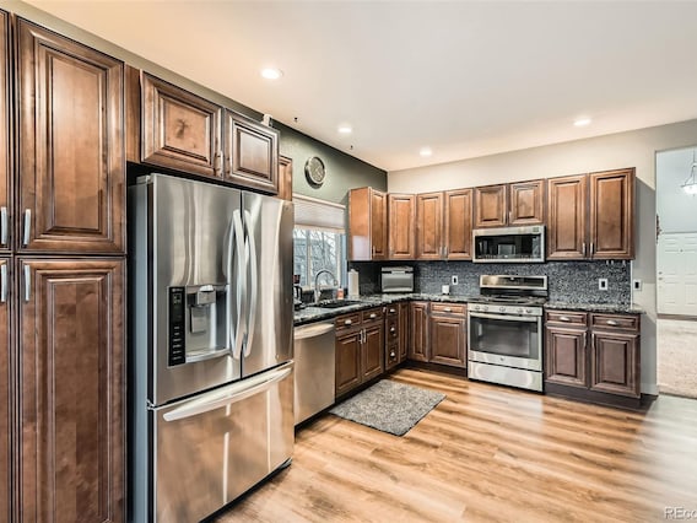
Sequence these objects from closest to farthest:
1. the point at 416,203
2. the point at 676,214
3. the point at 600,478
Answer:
the point at 600,478
the point at 416,203
the point at 676,214

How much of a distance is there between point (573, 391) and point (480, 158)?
2.95 metres

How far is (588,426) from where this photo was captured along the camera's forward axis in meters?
3.08

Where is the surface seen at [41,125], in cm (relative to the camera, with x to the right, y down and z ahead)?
(-124, -55, 150)

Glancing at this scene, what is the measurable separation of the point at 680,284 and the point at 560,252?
737 cm

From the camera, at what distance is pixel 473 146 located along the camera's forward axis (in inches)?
175

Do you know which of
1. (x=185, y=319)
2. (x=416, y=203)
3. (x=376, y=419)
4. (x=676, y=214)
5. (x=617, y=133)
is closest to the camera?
(x=185, y=319)

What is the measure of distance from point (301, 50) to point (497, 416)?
10.9 ft

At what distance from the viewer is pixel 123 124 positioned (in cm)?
176

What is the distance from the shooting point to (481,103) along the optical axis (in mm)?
3225

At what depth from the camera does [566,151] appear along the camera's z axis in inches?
168

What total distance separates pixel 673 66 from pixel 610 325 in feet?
7.28

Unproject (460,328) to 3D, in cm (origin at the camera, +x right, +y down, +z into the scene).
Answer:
(133, 79, 436)

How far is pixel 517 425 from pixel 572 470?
0.69m

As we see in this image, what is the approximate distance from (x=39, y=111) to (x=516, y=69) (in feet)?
9.21

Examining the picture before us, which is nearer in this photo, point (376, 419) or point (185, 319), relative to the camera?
point (185, 319)

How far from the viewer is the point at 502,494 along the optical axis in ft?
7.20

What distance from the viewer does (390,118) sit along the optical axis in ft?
11.7

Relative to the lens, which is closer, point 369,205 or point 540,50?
point 540,50

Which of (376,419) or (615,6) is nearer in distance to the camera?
(615,6)

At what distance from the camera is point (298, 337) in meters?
2.87

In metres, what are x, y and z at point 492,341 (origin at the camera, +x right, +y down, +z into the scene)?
(1.62, 0.90, 4.14)

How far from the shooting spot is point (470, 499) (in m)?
2.16
